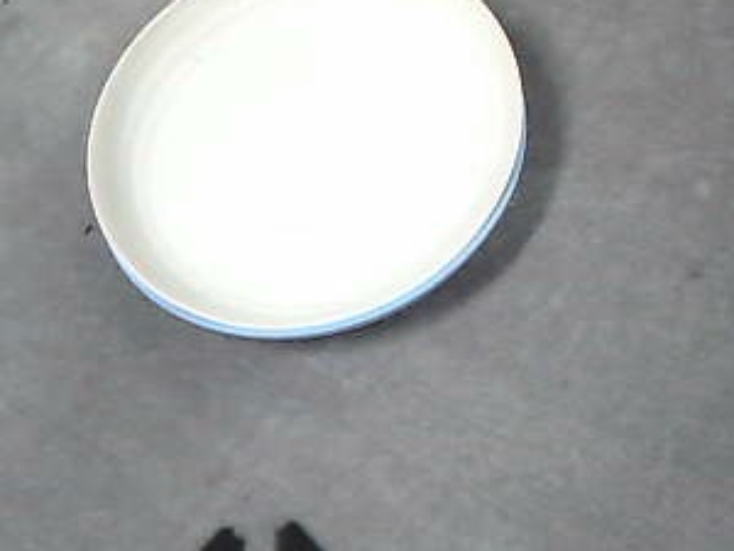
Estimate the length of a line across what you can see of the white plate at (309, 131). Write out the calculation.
True size ≈ 20.3 cm
Opposite edges: (89, 140), (522, 140)
Apparent size = 522 - 89 = 433 px
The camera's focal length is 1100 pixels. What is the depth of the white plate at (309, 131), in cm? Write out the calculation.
Distance from the camera = focal length · true size / apparent size = 1100 · 20.3 / 433 = 51.6 cm
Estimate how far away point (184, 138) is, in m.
0.542
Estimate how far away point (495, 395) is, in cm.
44.4
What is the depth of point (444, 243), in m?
0.467
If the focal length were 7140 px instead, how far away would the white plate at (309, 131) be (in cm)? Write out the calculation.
Distance from the camera = focal length · true size / apparent size = 7140 · 20.3 / 433 = 334.7 cm
